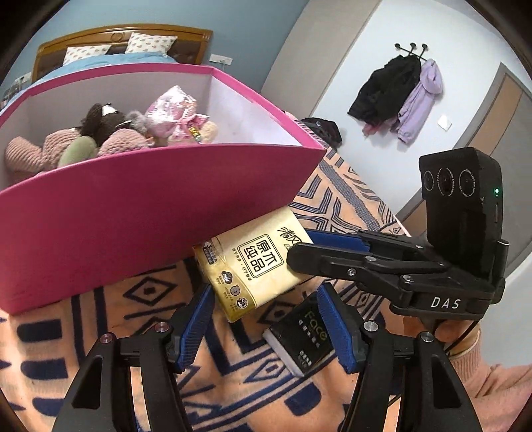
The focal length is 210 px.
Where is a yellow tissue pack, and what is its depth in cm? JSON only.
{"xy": [242, 263], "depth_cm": 12.4}
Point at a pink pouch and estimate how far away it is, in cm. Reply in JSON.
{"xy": [172, 117], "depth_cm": 17.6}
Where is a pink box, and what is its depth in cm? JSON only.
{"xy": [128, 216], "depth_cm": 8.7}
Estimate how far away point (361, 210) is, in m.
0.351
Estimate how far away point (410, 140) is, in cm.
105.6
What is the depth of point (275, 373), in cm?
13.2
